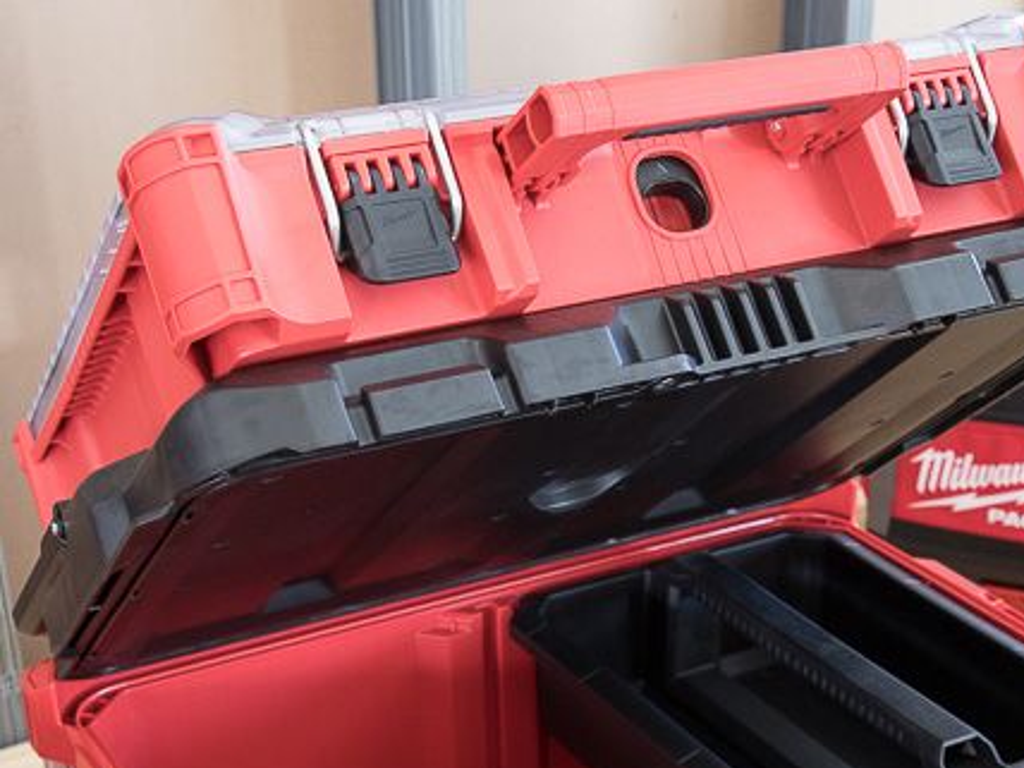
How far does pixel (860, 735) lie from the point of view of this shot? Use a full sentence.
Answer:
The distance from the camera to pixel (860, 735) comes out to 4.9 feet.
Compare the depth of the toolbox front handle seen at (702, 104) and the black inner tray seen at (802, 702); which is closer to the camera? Use a full sentence.
Answer:
Comparing how far the toolbox front handle seen at (702, 104) and the black inner tray seen at (802, 702) are from the camera, the nearer is the toolbox front handle.
Estimate the true distance between the black inner tray seen at (802, 702) and the black plastic lid panel seen at (553, 434). Use a full sentence.
Answer:
The black plastic lid panel seen at (553, 434) lies at a distance from the black inner tray seen at (802, 702) of about 0.9 feet.
